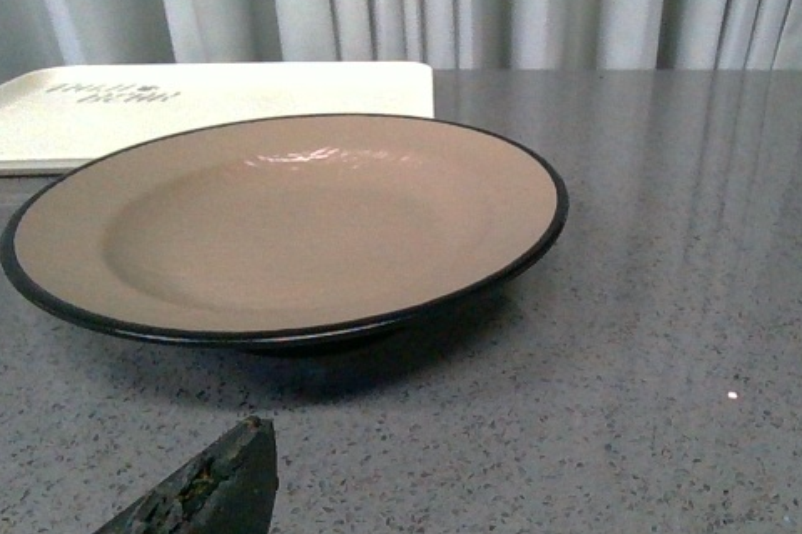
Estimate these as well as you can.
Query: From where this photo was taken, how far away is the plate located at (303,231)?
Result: 324 millimeters
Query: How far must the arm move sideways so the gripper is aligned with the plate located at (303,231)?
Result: left by 93 millimeters
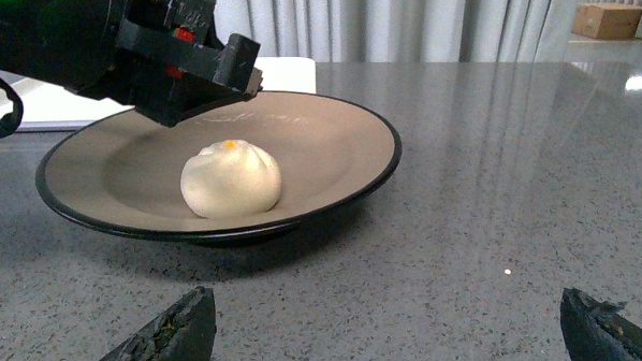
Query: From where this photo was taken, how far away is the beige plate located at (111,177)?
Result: 277 millimeters
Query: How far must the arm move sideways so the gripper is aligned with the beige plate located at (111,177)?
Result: left by 161 millimeters
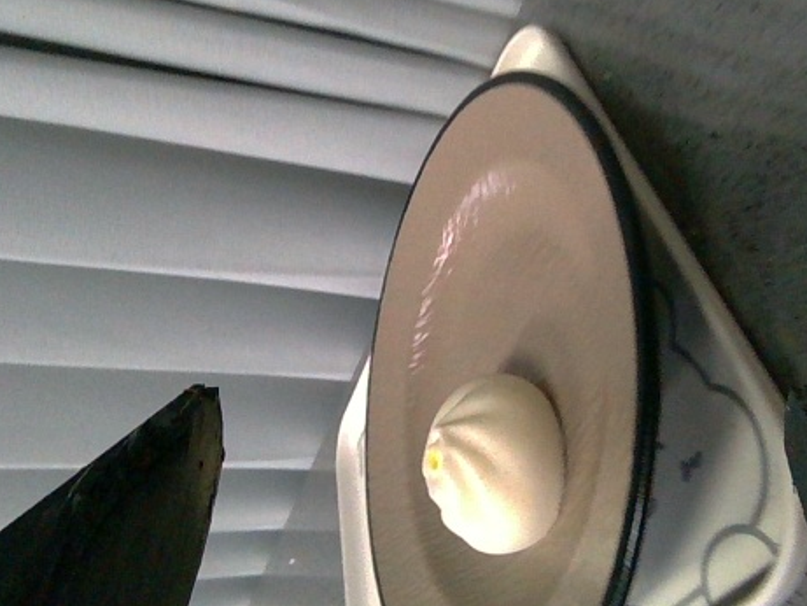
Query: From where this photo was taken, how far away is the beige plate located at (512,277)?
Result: 278 millimeters
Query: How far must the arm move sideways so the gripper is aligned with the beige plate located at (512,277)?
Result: right by 24 millimeters
